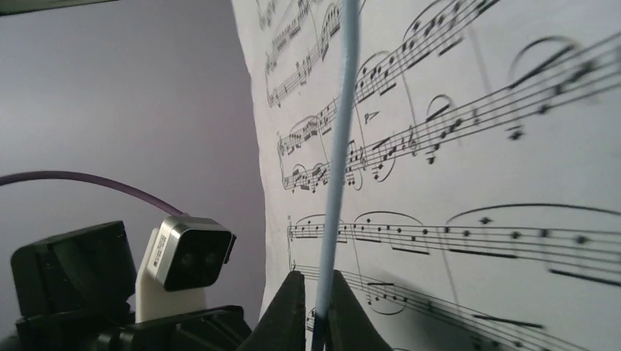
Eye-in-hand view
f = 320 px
<question>Distance of the point at (488, 172) from the lens in centimetres? Leave out the unit.</question>
<answer>7.6</answer>
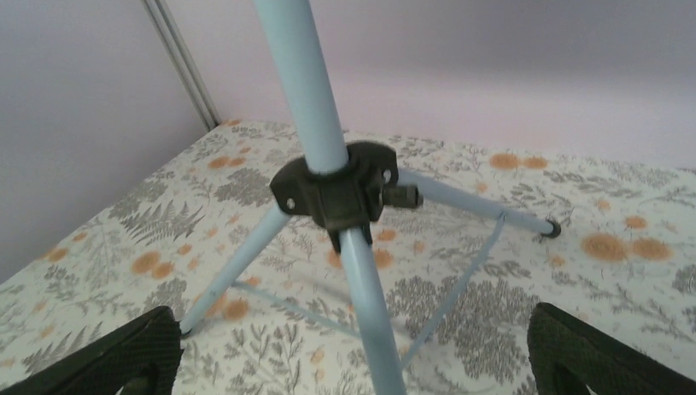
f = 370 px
<question>Distance of the point at (189, 159) from the lens in centimetres? Leave out the unit.</question>
<answer>72.3</answer>
